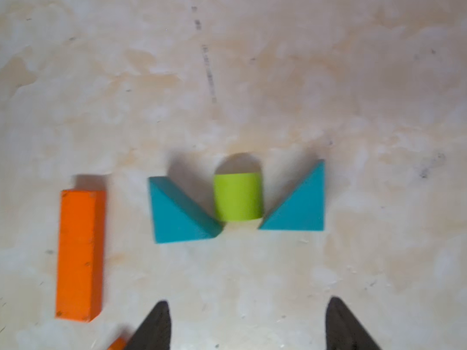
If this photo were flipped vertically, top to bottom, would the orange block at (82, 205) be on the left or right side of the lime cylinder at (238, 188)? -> Left.
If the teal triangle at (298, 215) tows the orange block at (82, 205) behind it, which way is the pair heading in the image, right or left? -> Right.
